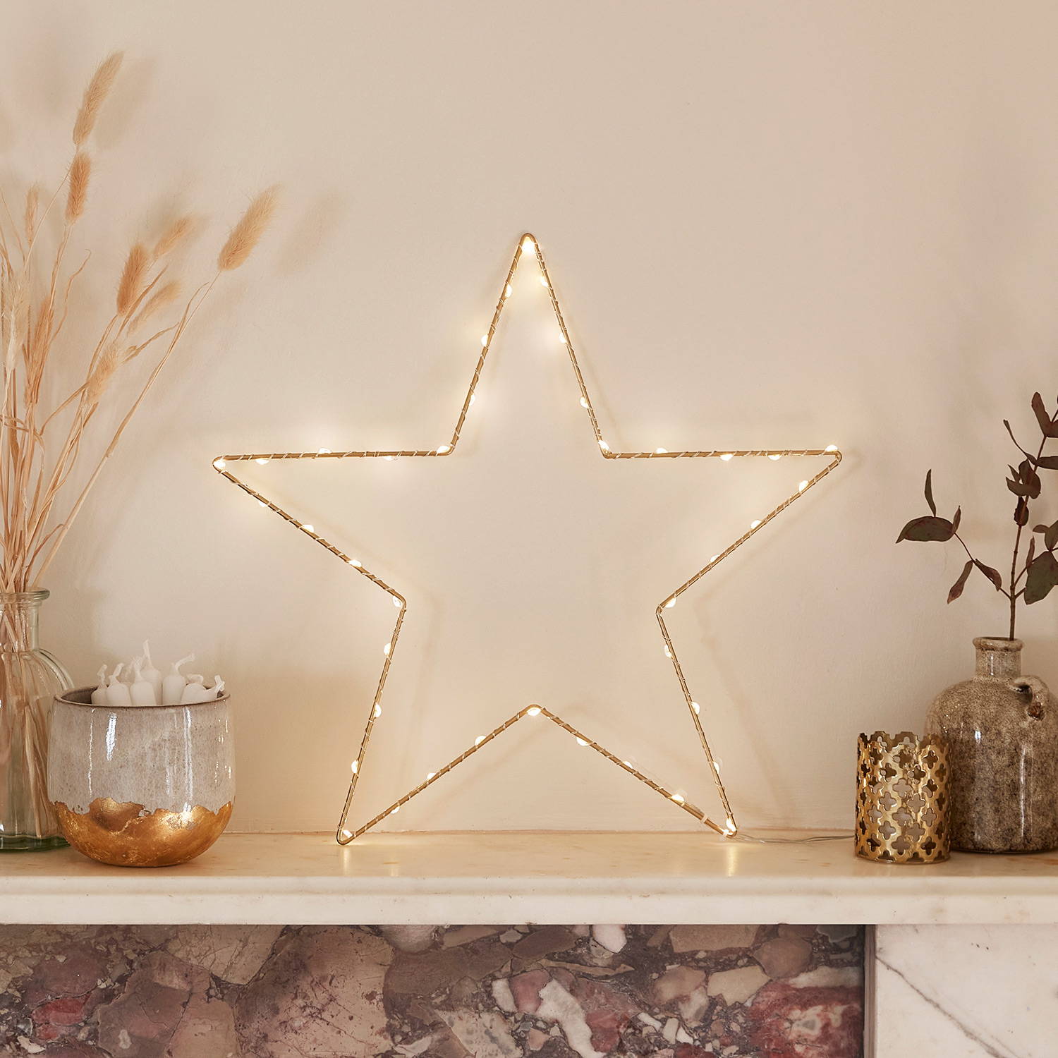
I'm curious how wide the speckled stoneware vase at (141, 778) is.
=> approximately 11.1 centimetres
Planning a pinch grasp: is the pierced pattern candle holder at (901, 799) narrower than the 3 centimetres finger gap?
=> no
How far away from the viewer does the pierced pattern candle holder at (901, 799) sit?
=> approximately 102.4 centimetres
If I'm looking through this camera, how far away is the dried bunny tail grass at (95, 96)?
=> approximately 105.1 centimetres
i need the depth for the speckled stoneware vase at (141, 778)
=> approximately 99.2 centimetres
